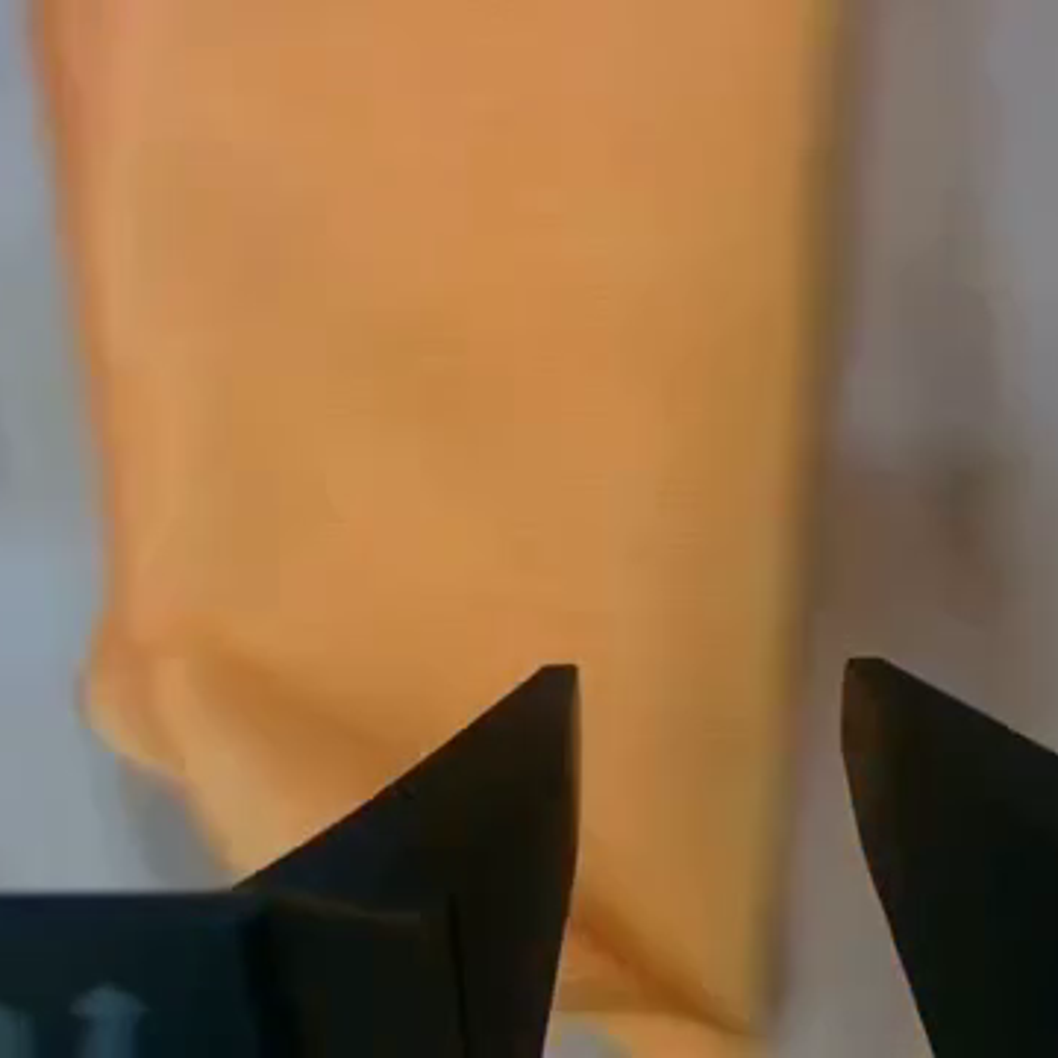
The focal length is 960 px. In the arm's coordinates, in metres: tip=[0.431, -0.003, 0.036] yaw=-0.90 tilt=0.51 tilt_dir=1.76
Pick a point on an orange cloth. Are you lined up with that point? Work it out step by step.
Orange cloth: at (430, 351)
Going straight down, the gripper lands at: (802, 634)
Offset right in the image ≈ -0.066 m
Offset up in the image ≈ 0.045 m
Image right, in the arm's axes = (cos(yaw), sin(yaw)) = (cos(-0.90), sin(-0.90)) = (0.622, -0.783)
Image up, in the arm's axes = (-sin(yaw), cos(yaw)) = (0.783, 0.622)
Move = offset right · image right + offset up · image up = -0.066 · (0.622, -0.783) + 0.045 · (0.783, 0.622) = (-0.006, 0.080) m
Target = tip + move = (0.431, -0.003) + (-0.006, 0.080) = (0.425, 0.077) m
Length of the move = √((-0.006)² + 0.080²) = 0.080 m
Lined up (within 0.02 m)? 0.080 ≥ 0.02, so no
